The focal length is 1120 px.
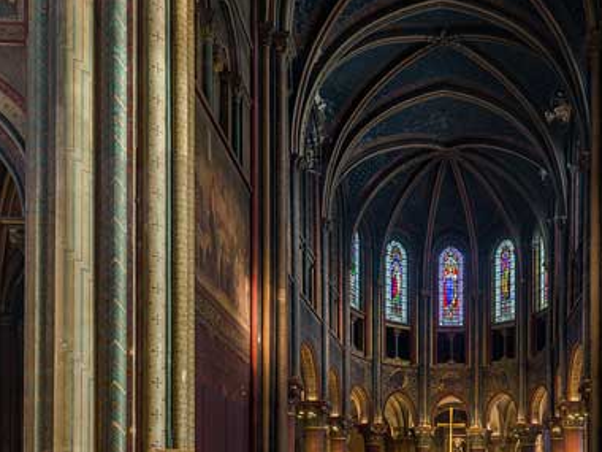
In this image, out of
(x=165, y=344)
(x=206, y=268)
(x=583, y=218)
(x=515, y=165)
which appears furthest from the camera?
(x=515, y=165)

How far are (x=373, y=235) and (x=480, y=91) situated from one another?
1163cm

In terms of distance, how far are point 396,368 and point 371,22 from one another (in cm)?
2138

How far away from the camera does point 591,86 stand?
3049 cm

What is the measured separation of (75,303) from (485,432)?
41.0 m

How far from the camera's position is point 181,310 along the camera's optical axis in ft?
58.6

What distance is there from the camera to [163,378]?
53.8 ft

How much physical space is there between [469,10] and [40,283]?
25.0 meters

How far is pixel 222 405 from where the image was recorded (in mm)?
24515

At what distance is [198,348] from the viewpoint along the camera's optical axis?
21.5m

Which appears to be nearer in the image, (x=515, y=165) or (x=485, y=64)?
(x=485, y=64)

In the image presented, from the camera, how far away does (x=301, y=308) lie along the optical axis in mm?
38213

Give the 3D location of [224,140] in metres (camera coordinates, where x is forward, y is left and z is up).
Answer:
(24.64, 1.60, 1.82)

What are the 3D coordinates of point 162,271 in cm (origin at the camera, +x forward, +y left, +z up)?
(1639, 195, -67)

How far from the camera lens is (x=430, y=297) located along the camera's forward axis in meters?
54.5

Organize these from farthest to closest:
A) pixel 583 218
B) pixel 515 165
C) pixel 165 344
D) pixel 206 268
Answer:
pixel 515 165
pixel 583 218
pixel 206 268
pixel 165 344

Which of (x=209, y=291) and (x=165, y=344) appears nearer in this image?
(x=165, y=344)

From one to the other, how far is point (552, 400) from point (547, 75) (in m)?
14.9

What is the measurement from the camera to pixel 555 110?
3931cm

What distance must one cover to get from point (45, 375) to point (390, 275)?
1568 inches

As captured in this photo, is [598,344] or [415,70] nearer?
[598,344]

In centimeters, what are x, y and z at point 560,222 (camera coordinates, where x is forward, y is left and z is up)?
(4497, -1059, 16)

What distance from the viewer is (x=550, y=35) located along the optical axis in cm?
3610
